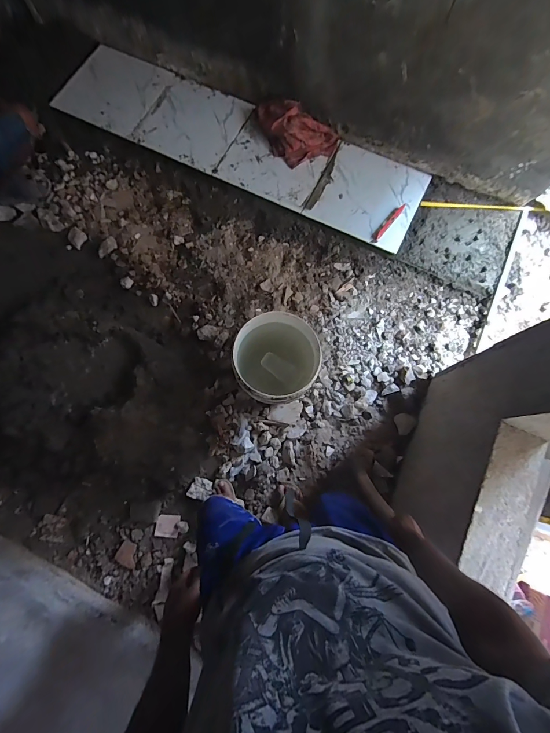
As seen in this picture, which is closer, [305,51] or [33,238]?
[305,51]

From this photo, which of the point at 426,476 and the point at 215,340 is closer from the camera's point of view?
the point at 426,476

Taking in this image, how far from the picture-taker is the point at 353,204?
1.646m

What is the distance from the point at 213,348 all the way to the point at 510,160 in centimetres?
148.7

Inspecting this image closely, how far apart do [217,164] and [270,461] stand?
1.477 metres

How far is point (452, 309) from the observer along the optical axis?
1.580 meters

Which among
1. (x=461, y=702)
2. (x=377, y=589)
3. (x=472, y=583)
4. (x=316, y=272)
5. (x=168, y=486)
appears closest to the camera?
(x=461, y=702)

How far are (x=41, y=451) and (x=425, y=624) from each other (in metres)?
1.503

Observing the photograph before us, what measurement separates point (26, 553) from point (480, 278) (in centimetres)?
224.5

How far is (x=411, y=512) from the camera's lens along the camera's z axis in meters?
1.084

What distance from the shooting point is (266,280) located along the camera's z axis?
5.345 feet

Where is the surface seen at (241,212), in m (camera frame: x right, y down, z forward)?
(-0.168, -0.781, 1.698)

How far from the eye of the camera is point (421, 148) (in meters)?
1.533

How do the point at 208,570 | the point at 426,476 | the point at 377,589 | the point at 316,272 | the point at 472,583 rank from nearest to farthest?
1. the point at 377,589
2. the point at 472,583
3. the point at 208,570
4. the point at 426,476
5. the point at 316,272

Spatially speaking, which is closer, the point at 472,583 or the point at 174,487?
the point at 472,583

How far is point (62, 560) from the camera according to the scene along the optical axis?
4.256 ft

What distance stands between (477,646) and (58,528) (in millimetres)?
1500

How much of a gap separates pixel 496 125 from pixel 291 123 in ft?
2.820

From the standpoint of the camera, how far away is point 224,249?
5.496 ft

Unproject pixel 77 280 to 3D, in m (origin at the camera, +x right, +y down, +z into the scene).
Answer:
(-0.963, -0.419, 1.634)

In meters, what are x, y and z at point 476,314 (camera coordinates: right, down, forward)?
(0.942, -0.242, 1.567)

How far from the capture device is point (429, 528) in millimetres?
948

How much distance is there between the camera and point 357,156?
168.5 cm
